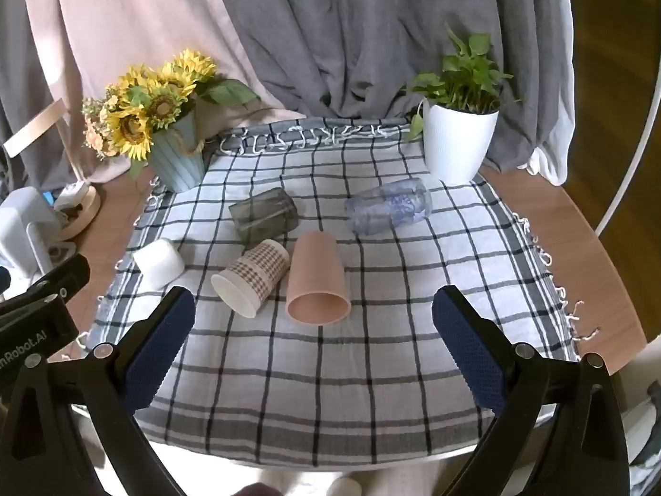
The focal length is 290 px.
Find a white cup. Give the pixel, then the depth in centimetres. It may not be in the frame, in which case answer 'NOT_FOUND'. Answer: column 159, row 262, 38 centimetres
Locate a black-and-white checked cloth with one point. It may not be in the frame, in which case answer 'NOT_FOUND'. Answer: column 357, row 377
